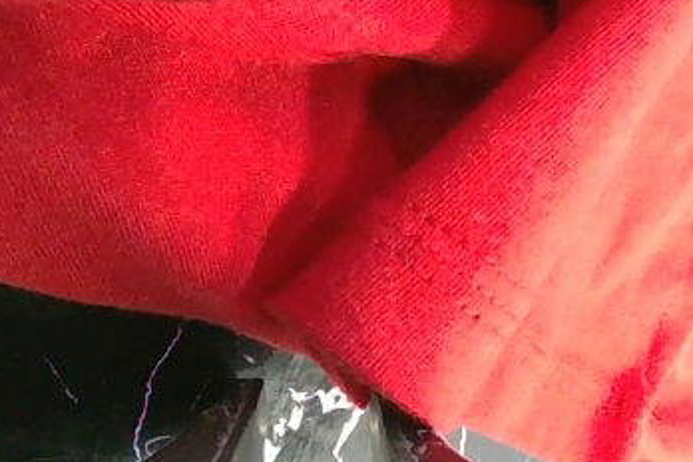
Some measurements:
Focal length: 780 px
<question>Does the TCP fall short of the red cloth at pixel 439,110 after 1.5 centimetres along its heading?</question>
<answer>Yep.</answer>
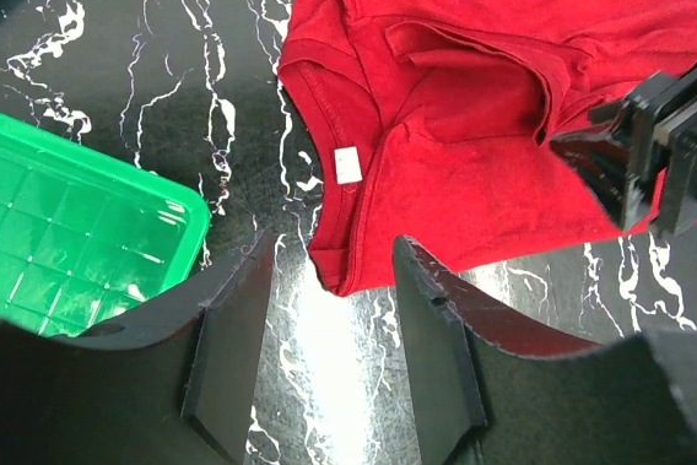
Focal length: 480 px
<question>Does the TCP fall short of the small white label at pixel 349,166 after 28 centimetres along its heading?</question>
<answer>Nope.</answer>
